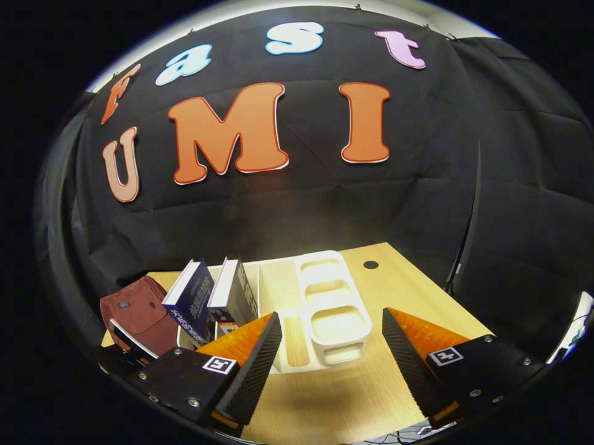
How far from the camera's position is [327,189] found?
0.589 m

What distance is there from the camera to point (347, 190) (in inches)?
23.51

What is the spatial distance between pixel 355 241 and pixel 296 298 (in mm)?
373

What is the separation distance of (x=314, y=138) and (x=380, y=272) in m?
0.506

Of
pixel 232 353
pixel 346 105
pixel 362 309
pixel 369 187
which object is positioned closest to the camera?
pixel 232 353

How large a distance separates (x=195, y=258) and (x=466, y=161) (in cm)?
112.3

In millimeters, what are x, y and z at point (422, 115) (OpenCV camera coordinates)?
(405, -418, 471)

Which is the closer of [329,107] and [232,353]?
[232,353]

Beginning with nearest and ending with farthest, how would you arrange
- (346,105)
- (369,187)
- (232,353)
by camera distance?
(232,353) < (346,105) < (369,187)

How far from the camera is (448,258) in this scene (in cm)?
69.8

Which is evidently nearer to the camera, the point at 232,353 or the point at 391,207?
the point at 232,353

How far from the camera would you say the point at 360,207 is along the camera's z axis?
0.638 metres

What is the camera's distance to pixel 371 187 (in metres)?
0.599

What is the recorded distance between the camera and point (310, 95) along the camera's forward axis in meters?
0.440

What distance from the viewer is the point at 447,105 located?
17.05 inches

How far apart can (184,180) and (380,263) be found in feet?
2.328

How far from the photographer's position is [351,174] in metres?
0.570

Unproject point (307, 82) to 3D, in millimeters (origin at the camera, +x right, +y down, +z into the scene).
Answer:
(11, -443, 419)

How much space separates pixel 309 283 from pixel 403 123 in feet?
1.959

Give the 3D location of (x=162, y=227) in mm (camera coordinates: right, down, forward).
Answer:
(-495, 17, 600)

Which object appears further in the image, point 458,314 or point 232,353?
point 458,314

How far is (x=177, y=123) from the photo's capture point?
1.408 ft

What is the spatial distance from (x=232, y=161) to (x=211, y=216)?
212 mm
